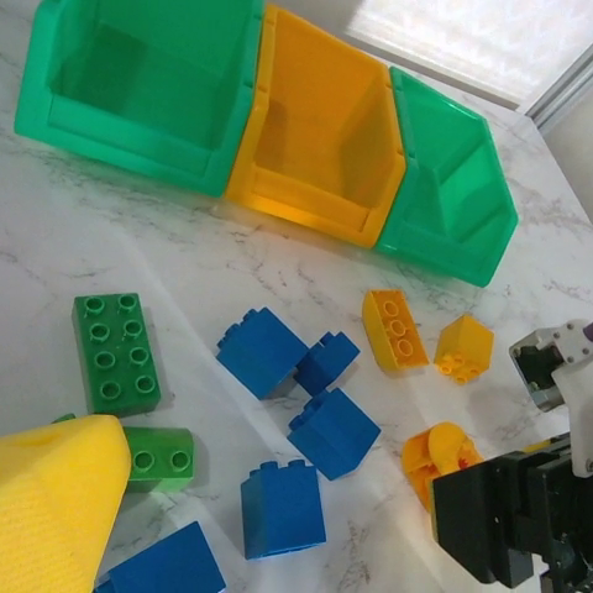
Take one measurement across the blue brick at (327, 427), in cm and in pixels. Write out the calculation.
Actual size: about 4.5 cm
Edges: (305, 405), (361, 461)
Size in the image = sqrt((361 - 305)^2 + (461 - 405)^2) = 79 px
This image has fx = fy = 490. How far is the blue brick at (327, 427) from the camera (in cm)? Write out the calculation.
Distance from the camera = focal length * actual size / size in the image = 490 * 4.5 / 79 = 27.9 cm
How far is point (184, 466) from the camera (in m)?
0.23
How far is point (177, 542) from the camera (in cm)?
20.6
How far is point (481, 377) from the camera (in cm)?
41.1
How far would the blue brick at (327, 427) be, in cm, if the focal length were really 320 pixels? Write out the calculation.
Distance from the camera = focal length * actual size / size in the image = 320 * 4.5 / 79 = 18.2 cm
